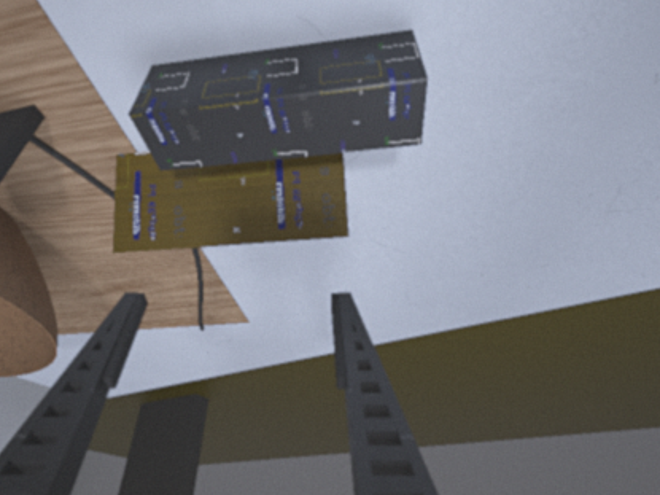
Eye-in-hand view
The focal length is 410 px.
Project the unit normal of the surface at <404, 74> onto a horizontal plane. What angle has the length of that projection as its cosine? 2 degrees
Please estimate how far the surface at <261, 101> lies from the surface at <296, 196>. 75 millimetres
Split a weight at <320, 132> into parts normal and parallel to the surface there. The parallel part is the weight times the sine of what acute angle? 0 degrees
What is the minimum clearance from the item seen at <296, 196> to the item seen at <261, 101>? 20 millimetres
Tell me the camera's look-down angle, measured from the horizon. 35 degrees
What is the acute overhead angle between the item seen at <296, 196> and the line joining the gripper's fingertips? 9 degrees
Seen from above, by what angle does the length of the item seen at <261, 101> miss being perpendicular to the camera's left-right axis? 85 degrees
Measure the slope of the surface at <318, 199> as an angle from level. 61 degrees
